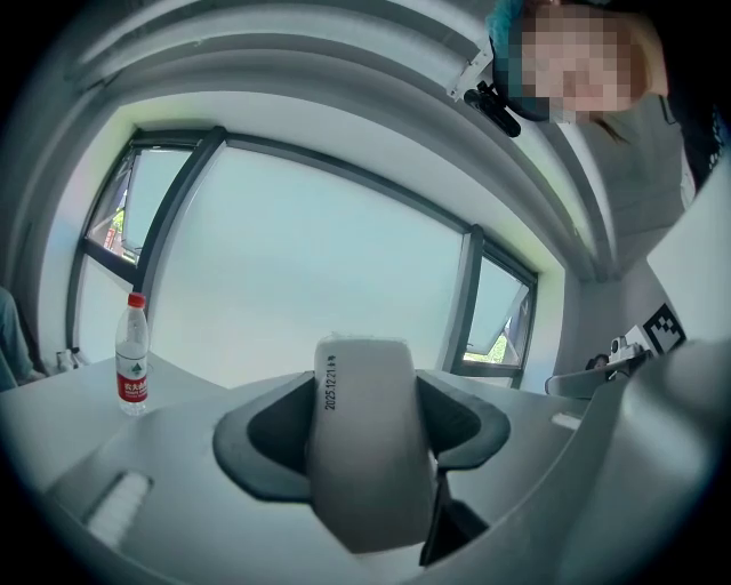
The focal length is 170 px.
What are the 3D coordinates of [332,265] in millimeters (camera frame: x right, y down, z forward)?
(-147, -115, 808)

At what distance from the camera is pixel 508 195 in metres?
0.709

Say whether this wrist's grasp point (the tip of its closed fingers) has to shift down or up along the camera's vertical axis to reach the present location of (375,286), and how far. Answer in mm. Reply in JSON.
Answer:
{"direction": "up", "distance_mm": 71}

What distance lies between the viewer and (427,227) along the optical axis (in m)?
0.971

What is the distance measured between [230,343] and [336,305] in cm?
53.3

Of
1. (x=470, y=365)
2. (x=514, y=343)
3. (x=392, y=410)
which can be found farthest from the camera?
(x=514, y=343)

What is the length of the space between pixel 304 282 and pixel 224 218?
520 millimetres

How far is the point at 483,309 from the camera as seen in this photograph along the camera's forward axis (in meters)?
1.239

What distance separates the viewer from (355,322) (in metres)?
0.824

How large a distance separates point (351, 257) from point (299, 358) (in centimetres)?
53.9

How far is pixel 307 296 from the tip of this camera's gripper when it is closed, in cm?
71.1

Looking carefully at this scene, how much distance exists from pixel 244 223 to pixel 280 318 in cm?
48.5

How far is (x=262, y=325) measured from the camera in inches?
27.79

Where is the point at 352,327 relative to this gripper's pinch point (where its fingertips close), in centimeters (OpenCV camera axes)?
(-6.4, 12.9, 70.9)

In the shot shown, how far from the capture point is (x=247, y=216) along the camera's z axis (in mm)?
702

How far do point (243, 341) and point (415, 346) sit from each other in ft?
2.840

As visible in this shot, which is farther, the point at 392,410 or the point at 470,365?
the point at 470,365

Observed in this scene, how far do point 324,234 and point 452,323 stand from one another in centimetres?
85.2

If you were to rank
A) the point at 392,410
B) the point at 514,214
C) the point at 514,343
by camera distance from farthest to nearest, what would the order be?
the point at 514,343 → the point at 514,214 → the point at 392,410

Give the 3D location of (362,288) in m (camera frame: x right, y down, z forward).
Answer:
(-0.006, -0.006, 0.843)

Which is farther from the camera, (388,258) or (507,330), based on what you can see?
(507,330)

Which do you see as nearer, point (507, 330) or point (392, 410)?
point (392, 410)

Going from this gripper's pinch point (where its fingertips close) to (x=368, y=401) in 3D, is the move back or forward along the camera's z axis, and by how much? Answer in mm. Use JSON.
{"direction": "back", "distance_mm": 19}

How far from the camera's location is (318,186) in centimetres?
80.3

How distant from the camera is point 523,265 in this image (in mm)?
1115

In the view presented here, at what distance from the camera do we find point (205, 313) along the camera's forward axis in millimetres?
629

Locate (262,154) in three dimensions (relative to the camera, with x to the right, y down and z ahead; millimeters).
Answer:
(-556, -740, 720)
